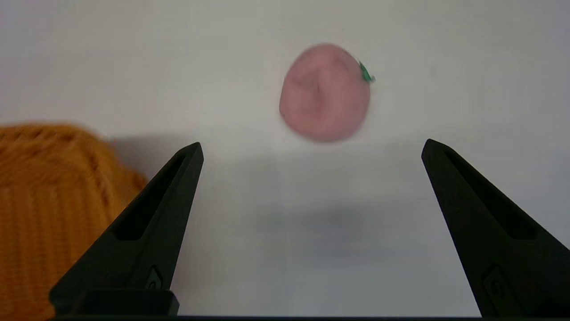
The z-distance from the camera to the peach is 24.7 centimetres.
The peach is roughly 7.9 centimetres across.
